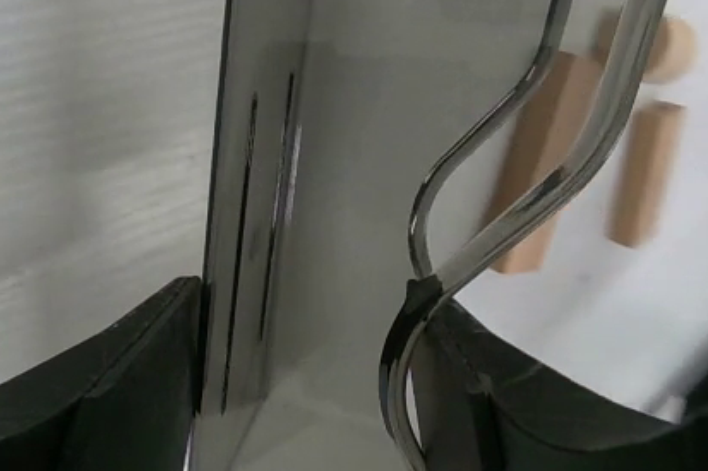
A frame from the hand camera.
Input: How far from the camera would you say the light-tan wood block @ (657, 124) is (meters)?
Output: Approximately 0.328 metres.
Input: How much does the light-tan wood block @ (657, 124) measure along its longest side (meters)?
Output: Approximately 0.079 metres.
